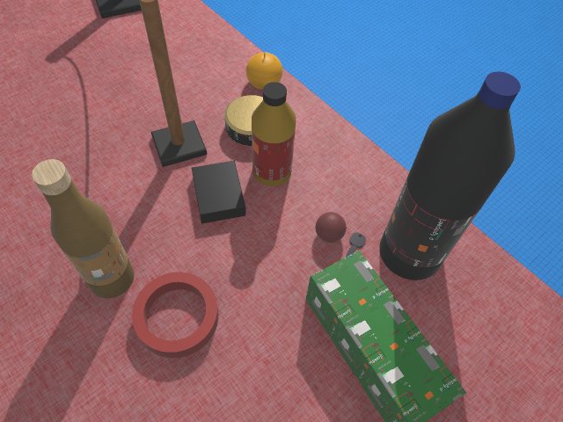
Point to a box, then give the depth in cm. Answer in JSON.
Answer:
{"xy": [381, 342], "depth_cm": 54.5}

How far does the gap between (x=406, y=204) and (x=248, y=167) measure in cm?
28.1

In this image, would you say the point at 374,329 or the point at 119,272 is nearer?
the point at 374,329

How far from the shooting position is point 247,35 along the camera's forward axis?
1.95m

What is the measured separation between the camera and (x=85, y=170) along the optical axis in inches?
29.35

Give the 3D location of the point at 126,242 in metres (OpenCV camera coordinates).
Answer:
(-0.215, 0.043, 0.683)

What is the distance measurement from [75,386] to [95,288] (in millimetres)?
115

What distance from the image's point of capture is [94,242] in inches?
20.78

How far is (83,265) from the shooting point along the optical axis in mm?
556

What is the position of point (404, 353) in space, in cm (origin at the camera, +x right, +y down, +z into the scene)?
(13.4, 15.6, 53.9)

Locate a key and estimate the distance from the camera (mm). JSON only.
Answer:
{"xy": [356, 242], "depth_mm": 692}

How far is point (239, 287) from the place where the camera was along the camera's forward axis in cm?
65.3

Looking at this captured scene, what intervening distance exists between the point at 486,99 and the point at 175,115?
0.43 m

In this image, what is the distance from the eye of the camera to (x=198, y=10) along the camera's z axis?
0.96m

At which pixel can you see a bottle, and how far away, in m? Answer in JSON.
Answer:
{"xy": [451, 179], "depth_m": 0.485}

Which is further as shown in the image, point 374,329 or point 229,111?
point 229,111

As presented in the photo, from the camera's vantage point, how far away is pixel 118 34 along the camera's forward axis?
3.006ft

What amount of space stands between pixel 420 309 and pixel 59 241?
0.45 meters

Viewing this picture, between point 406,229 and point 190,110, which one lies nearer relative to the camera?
point 406,229

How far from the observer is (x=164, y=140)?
0.76 metres
